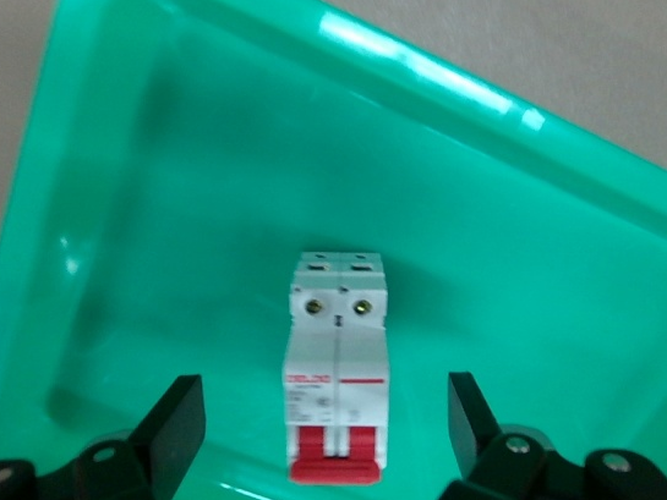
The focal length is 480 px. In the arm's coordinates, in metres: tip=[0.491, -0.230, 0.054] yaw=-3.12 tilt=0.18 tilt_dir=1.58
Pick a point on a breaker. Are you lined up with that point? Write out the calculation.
Breaker: at (337, 366)
Spot straight below the gripper: (325, 386)
Error right in the picture ≈ 0.005 m
Error up in the picture ≈ 0.011 m
Picture right, in the arm's axes = (cos(yaw), sin(yaw)) = (cos(-3.12), sin(-3.12)) = (-1.000, -0.022)
Picture up, in the arm's axes = (-sin(yaw), cos(yaw)) = (0.022, -1.000)
Move = error right × picture right + error up × picture up = 0.005 × (-1.000, -0.022) + 0.011 × (0.022, -1.000) = (-0.005, -0.011) m
Target = tip + move = (0.491, -0.230) + (-0.005, -0.011) = (0.486, -0.241) m
Length of the move = √((-0.005)² + (-0.011)²) = 0.012 m
Lined up (within 0.02 m)? 0.012 < 0.02, so yes
